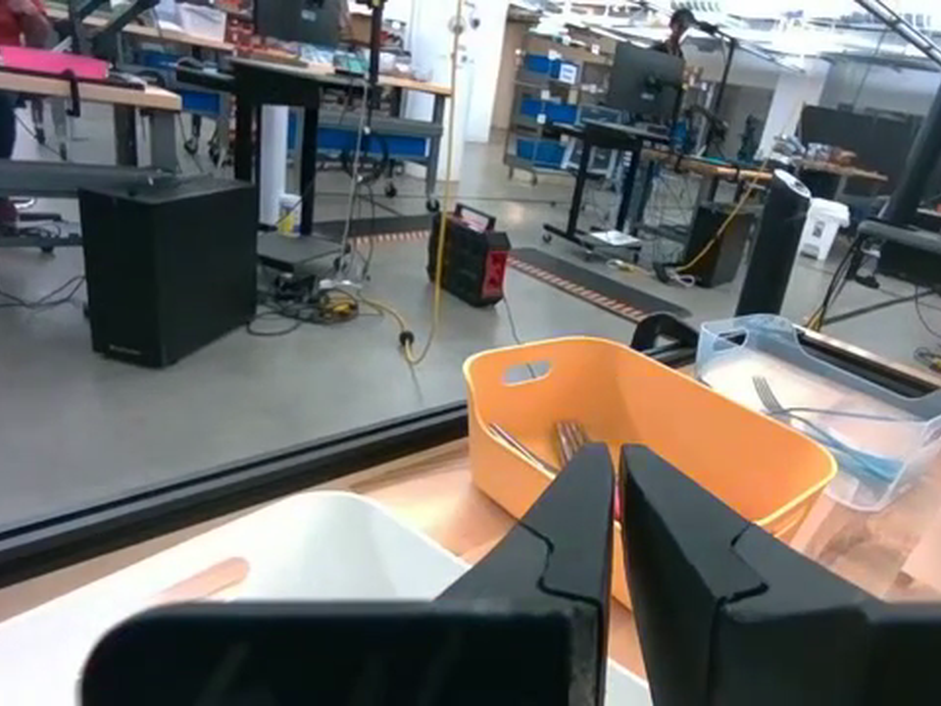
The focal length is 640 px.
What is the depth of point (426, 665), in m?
0.035
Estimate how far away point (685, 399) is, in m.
0.430
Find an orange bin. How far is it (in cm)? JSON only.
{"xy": [606, 389], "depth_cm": 46.8}
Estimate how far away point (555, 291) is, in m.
3.779
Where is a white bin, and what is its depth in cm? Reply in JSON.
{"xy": [830, 212], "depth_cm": 563.4}
